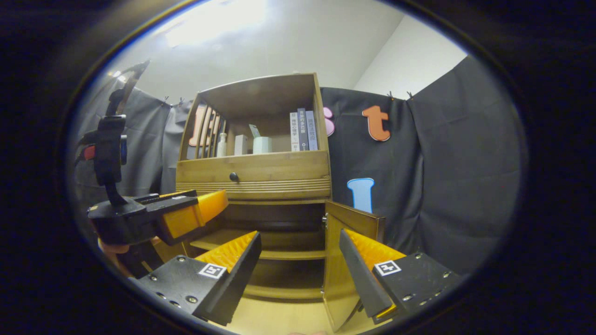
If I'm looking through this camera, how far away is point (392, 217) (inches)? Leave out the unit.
29.5
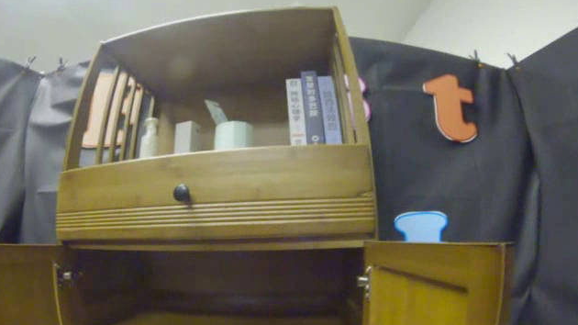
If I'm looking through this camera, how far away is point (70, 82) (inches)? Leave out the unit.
29.1
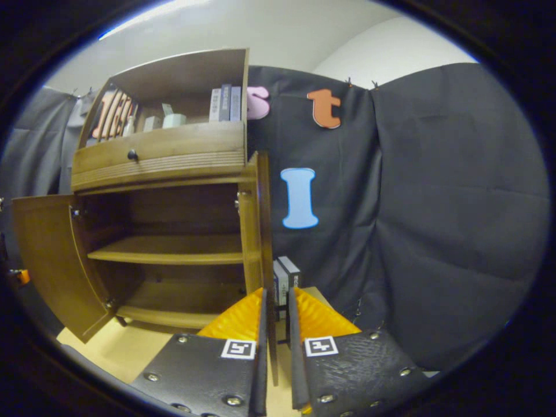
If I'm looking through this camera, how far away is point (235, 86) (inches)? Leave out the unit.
23.0
